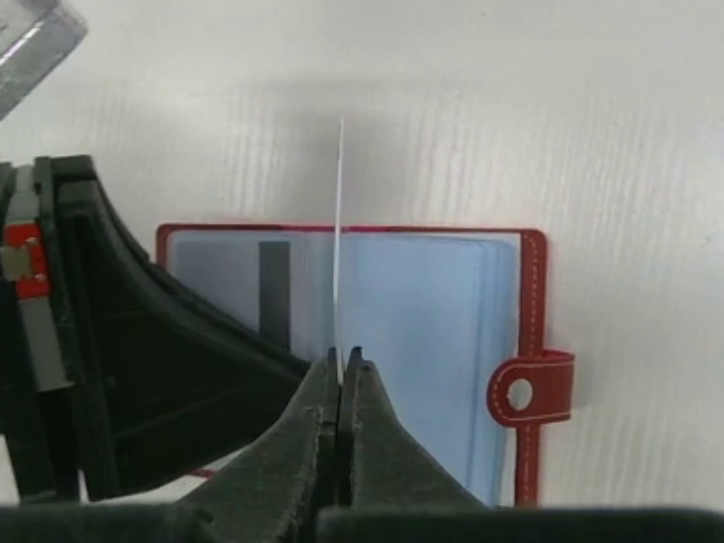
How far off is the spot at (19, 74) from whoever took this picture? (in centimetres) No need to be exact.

17

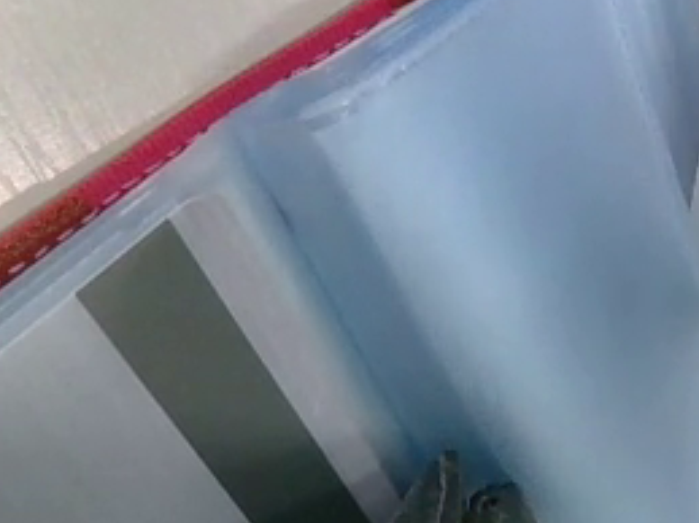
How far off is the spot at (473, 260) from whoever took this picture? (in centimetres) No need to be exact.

12

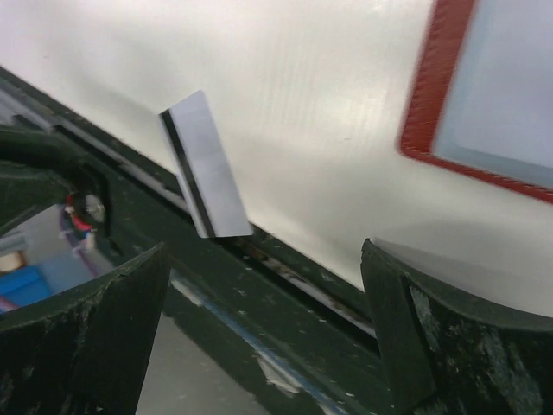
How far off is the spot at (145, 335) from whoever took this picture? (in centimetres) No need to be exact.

12

